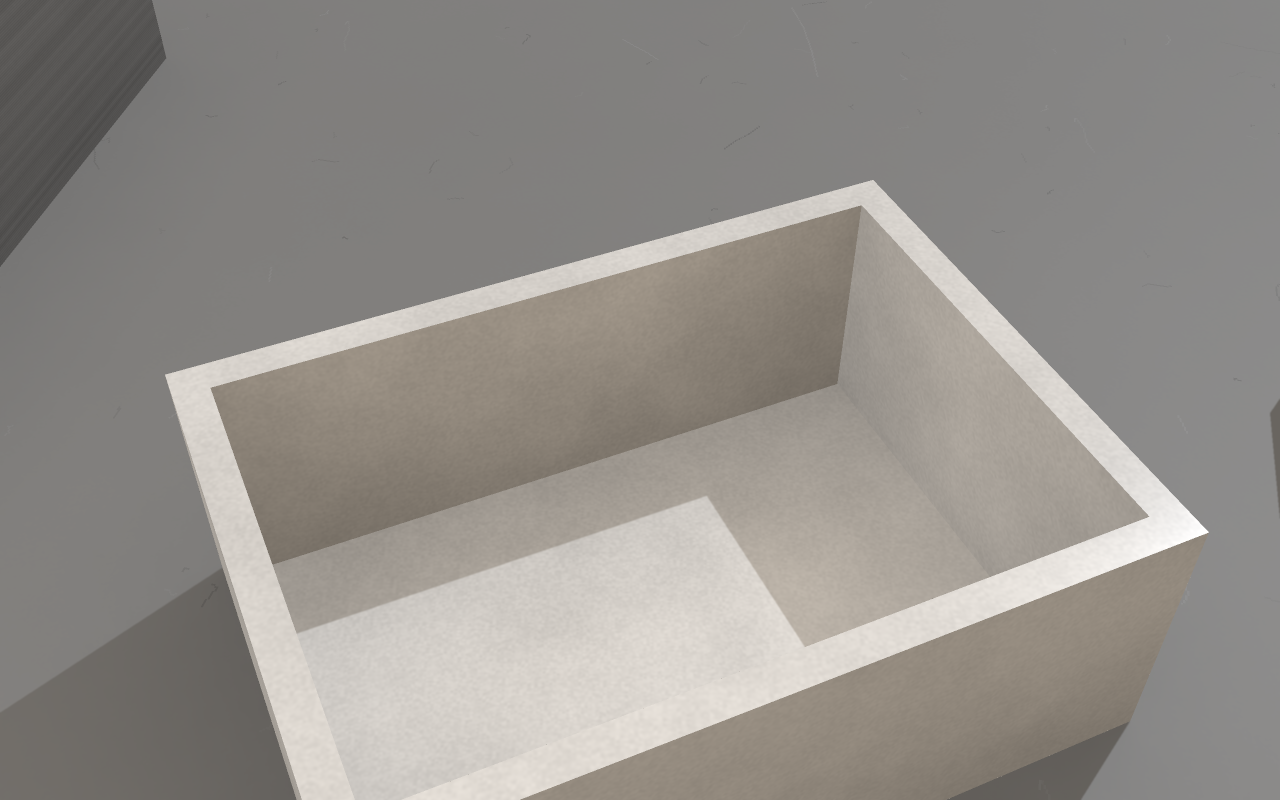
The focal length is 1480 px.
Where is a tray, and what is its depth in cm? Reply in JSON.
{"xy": [685, 529], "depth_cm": 25.6}
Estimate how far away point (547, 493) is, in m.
0.262
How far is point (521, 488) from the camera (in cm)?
26.2
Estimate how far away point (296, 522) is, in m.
0.245
